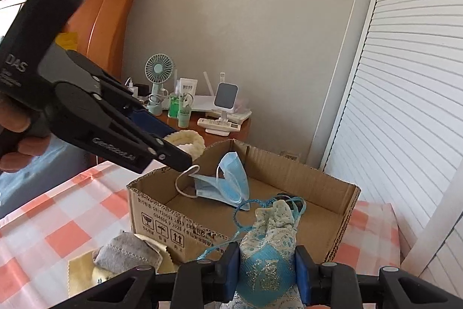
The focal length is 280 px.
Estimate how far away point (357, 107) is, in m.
0.887
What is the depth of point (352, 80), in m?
0.953
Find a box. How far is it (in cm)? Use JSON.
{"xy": [186, 224], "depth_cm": 29.2}
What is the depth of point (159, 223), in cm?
31.4
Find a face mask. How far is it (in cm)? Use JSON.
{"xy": [232, 190], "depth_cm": 42.8}
